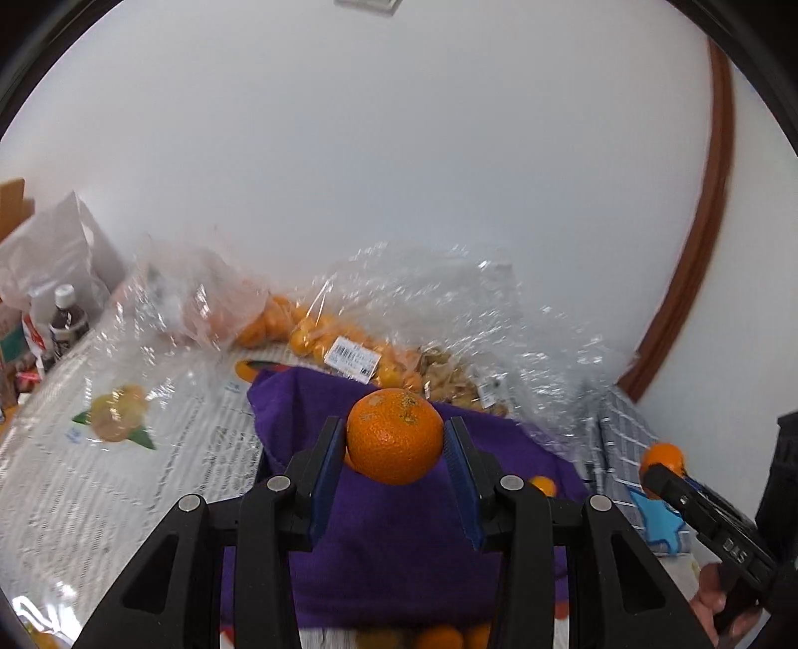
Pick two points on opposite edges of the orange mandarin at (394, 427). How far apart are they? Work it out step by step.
Physical size ≈ 3.9 cm
Endpoints: (393, 485), (396, 388)
Apparent size = √((396 − 393)² + (485 − 388)²) = 97 px
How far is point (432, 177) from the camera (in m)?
0.37
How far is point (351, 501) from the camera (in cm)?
21.3
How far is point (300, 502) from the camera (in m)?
0.07
